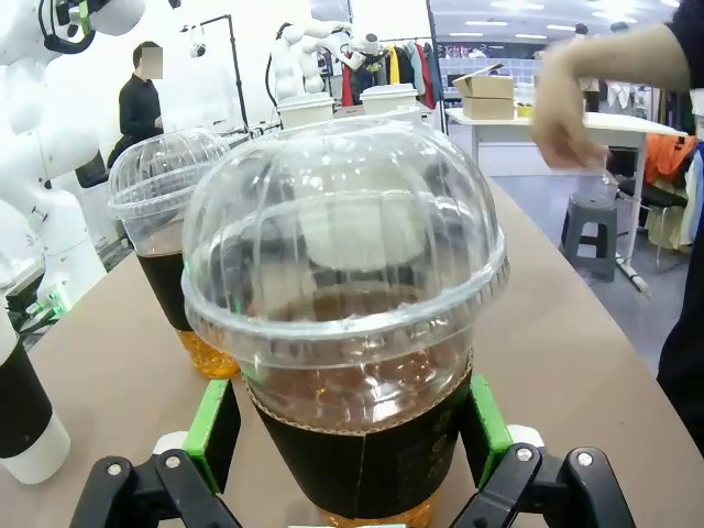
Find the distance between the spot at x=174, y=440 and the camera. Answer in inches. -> Approx. 3.9 inches
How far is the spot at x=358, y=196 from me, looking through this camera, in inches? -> Approx. 3.3 inches
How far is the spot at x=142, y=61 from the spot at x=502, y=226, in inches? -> Approx. 107.9 inches
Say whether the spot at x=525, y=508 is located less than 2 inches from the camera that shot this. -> No
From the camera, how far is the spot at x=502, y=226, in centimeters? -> Approx. 48.0 centimeters
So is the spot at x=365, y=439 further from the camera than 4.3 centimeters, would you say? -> Yes
